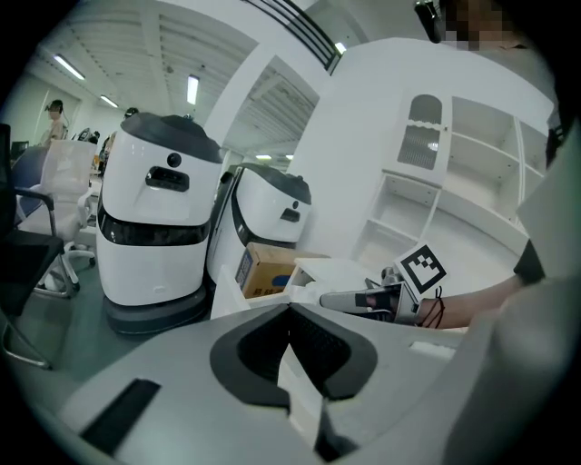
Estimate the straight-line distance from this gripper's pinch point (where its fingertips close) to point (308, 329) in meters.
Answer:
0.032

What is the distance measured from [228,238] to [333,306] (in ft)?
2.442

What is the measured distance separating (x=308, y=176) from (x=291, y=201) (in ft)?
2.132

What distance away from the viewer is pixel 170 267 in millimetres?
506

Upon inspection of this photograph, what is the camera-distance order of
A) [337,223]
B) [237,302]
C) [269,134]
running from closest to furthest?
[237,302] → [337,223] → [269,134]

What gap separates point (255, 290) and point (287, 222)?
46.6cm

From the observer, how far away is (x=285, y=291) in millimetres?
452

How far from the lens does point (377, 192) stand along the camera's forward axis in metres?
0.614

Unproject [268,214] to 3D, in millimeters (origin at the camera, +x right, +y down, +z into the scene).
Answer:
(-119, -100, 764)

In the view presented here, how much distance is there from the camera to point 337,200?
1.059 meters

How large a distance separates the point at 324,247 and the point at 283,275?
58.1 cm

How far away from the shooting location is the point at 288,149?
3.881 meters

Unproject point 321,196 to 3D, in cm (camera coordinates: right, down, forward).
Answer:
(28.6, -31.7, 116.9)

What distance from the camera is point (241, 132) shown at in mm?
3880

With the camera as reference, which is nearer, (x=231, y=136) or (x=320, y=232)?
(x=320, y=232)

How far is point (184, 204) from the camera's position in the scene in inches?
19.21

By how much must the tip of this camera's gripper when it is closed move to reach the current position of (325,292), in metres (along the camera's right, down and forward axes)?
(0.054, 0.051, 0.111)

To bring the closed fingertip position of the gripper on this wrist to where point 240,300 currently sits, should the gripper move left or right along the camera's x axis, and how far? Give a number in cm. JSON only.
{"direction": "left", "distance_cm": 9.0}

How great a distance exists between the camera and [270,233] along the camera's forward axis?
2.692ft

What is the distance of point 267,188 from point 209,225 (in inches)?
14.84

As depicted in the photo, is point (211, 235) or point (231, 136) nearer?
point (211, 235)

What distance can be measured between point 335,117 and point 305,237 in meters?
1.308

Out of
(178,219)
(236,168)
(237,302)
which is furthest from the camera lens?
(236,168)

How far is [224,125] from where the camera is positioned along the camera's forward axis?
0.984m

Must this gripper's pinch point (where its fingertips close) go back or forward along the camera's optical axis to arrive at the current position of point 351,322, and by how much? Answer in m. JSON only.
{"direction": "back", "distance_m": 0.040}

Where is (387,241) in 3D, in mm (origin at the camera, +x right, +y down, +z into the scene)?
(600, 53, 737)

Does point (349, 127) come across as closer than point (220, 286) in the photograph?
No
